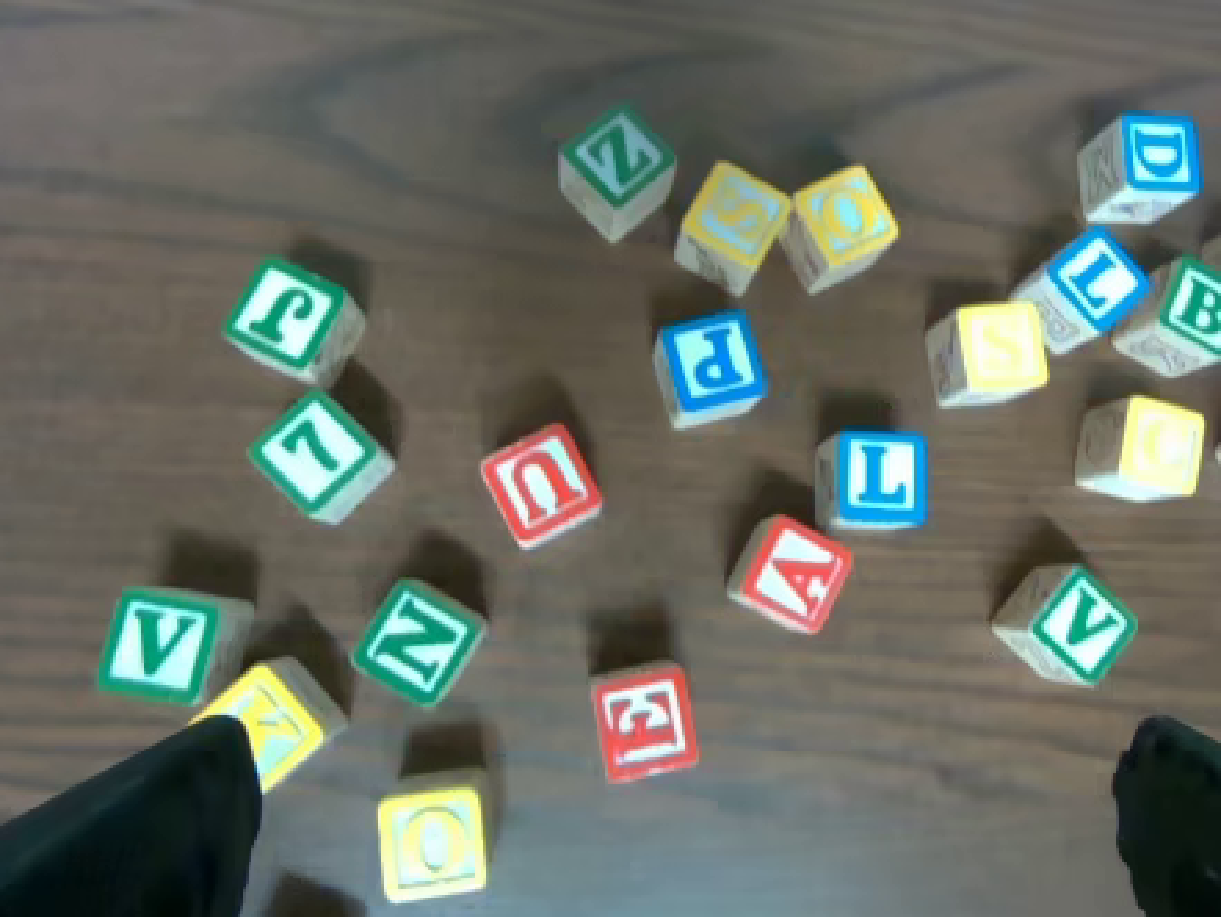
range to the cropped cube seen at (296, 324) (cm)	28.4
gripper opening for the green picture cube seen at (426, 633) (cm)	3.0
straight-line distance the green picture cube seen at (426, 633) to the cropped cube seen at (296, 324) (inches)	4.2
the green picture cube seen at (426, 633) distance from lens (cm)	27.4
